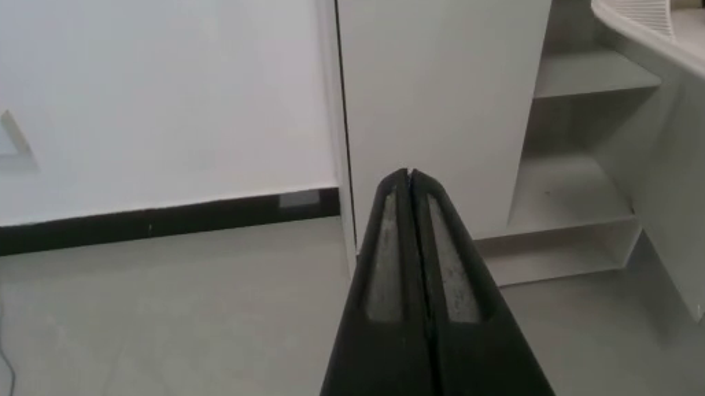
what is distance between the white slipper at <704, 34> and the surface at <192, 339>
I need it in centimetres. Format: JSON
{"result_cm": 70.0}
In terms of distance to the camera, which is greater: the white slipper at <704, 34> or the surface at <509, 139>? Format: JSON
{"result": "surface at <509, 139>"}
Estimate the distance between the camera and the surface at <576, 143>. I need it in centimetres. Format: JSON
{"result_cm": 78.4}
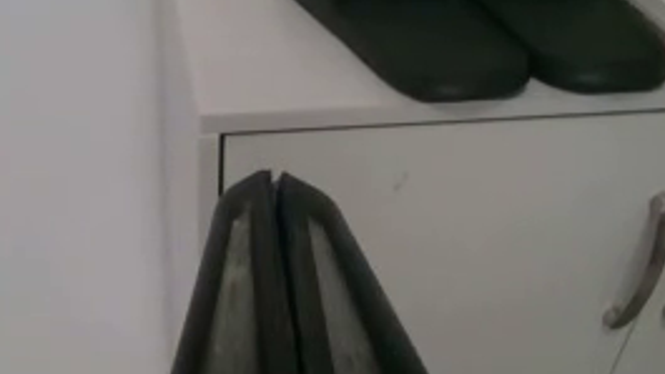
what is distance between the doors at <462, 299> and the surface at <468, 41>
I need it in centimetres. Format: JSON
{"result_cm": 12.5}
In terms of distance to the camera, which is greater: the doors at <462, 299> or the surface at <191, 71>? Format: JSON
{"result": "doors at <462, 299>"}
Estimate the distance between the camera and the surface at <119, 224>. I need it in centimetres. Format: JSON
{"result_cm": 63.2}
